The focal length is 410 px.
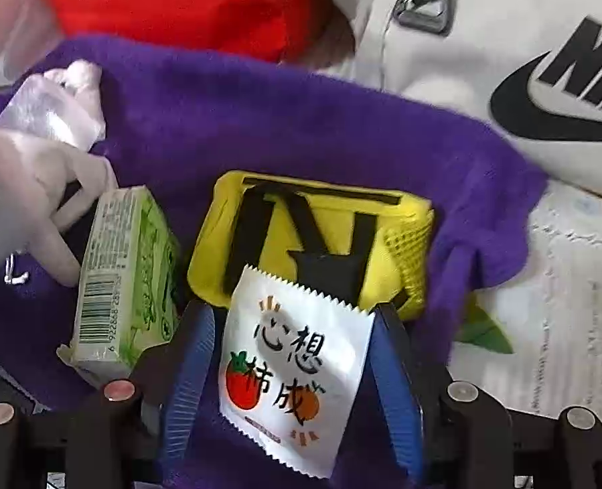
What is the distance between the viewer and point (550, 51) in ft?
0.511

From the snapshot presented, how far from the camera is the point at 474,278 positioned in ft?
0.525

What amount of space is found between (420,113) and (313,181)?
0.067m

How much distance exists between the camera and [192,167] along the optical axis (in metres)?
0.226

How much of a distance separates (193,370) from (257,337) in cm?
4.8

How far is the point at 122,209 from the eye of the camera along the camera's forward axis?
0.150 m

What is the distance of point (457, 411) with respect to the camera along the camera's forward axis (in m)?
0.074

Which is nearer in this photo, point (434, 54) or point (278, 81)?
point (434, 54)

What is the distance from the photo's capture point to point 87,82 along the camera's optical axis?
24.8 centimetres

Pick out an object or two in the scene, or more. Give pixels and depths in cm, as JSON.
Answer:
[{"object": "white sachet", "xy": [292, 375], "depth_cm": 13.1}, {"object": "white glove", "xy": [48, 174], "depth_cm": 17.2}, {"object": "yellow pouch", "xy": [316, 234], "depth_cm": 18.1}, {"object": "purple towel", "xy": [282, 114], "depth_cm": 23.1}, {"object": "green tissue pack", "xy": [128, 274], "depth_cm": 13.6}]

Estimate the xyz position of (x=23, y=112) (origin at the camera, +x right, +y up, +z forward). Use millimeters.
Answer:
(-193, 88, 228)

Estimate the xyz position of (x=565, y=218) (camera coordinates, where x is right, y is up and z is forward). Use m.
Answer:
(0.151, 0.012, 0.200)

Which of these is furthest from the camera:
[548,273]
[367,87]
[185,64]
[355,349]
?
[185,64]

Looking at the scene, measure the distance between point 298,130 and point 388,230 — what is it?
0.090 metres

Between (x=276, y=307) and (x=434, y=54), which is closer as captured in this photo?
(x=276, y=307)

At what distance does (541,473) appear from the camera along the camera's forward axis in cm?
6.7

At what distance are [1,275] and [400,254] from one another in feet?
0.713

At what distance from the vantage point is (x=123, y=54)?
25.5 cm
